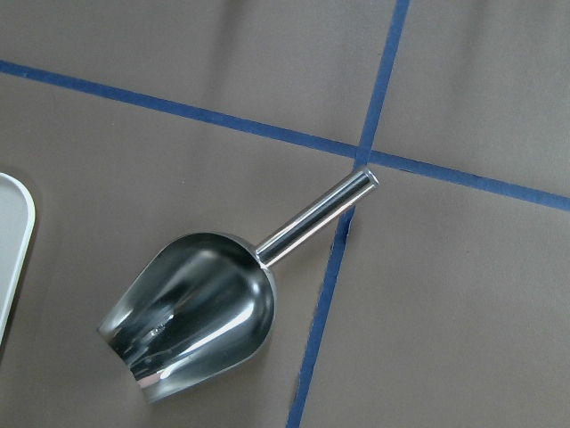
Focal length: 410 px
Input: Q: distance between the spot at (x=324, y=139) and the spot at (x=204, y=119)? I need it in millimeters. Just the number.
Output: 98
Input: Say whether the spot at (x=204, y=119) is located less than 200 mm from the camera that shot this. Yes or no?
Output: No.
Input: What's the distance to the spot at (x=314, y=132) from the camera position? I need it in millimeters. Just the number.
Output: 328
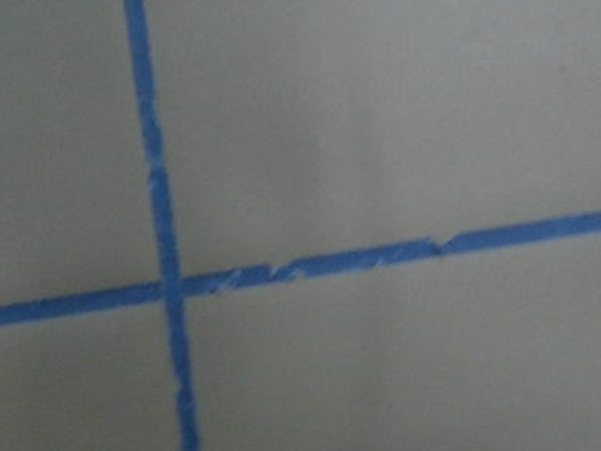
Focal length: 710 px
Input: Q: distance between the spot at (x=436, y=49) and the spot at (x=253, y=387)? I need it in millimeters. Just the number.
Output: 188
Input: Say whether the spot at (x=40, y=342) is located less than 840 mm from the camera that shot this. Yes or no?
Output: Yes.
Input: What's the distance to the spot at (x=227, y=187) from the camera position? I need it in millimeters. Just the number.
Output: 353
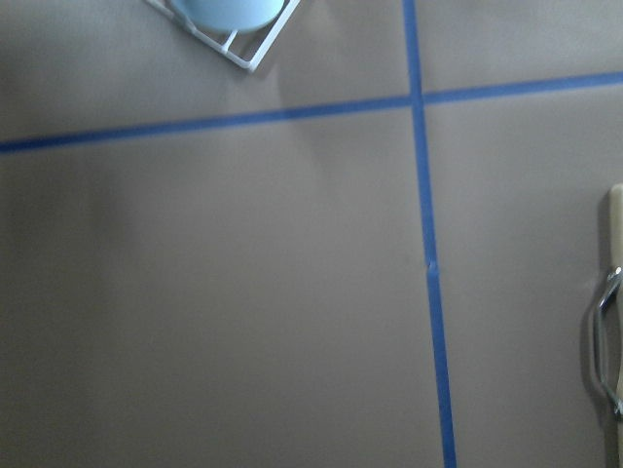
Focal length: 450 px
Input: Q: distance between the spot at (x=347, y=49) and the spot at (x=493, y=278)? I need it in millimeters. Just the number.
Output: 221
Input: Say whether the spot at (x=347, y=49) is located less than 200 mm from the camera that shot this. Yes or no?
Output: No.
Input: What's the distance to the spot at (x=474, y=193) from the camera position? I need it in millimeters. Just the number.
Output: 365
